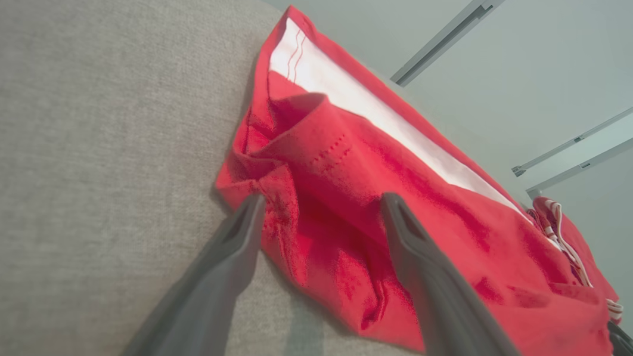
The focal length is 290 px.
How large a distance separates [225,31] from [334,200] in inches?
5.13

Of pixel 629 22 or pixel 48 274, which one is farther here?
pixel 629 22

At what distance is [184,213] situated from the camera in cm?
10.4

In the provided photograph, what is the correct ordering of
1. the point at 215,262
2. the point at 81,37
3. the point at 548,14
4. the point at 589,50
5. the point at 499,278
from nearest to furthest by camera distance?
the point at 215,262 < the point at 81,37 < the point at 499,278 < the point at 548,14 < the point at 589,50

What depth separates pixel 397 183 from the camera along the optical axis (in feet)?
0.568

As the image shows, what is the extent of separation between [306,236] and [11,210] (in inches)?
3.47

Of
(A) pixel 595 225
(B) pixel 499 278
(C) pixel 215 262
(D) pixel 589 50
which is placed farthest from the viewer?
(A) pixel 595 225

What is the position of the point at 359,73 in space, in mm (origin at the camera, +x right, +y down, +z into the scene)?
(32, -78, 215)

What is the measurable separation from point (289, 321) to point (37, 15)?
0.489ft

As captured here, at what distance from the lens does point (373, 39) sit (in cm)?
59.7

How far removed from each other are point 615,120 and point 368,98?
135.6 centimetres

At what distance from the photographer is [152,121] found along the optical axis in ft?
0.373

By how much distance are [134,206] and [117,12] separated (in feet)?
0.321

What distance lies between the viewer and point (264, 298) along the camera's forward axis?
0.107 meters

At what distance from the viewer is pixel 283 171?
11.0cm

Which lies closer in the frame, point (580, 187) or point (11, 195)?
point (11, 195)

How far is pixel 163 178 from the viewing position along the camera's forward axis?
10.6cm

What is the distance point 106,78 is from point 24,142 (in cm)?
3.8

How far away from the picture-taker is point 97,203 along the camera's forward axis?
90mm

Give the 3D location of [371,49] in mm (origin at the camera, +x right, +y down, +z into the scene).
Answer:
(116, -278, 621)

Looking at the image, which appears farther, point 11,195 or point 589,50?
point 589,50

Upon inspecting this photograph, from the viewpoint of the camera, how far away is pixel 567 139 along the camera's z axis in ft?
3.575

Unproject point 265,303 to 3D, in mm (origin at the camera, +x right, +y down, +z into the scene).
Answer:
(-18, 44, 107)
